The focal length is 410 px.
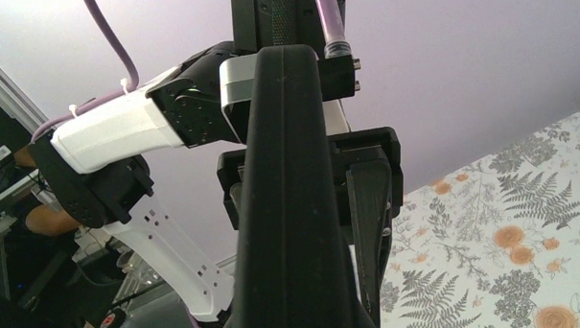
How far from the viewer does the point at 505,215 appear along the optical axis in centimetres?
62.1

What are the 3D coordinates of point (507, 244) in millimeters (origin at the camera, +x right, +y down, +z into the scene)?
(309, 114, 579)

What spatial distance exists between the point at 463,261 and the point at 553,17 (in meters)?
0.448

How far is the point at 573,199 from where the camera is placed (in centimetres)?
57.4

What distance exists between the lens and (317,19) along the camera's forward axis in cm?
24.1

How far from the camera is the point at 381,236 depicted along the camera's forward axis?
0.618ft

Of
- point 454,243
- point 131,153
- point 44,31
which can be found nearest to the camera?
point 131,153

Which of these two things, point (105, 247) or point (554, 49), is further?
point (105, 247)

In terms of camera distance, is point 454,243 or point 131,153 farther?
point 454,243

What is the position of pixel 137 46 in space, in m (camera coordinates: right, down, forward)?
(-0.271, -0.209, 0.731)

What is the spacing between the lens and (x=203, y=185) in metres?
0.878

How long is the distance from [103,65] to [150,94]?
0.506 m

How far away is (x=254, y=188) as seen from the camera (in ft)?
0.218

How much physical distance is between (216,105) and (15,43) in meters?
0.654

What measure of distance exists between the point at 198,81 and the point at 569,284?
0.488m

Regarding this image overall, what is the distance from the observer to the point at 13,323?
1383 mm

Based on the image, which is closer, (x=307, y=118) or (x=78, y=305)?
(x=307, y=118)

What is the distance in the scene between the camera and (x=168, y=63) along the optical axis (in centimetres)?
74.4

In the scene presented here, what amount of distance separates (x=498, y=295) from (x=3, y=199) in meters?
1.025

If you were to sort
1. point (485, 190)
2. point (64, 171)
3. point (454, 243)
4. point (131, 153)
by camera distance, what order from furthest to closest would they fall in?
1. point (485, 190)
2. point (454, 243)
3. point (64, 171)
4. point (131, 153)

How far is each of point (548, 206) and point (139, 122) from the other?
1.852 ft

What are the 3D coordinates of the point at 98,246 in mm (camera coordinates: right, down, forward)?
(-684, 292, 1477)

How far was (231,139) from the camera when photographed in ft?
1.032
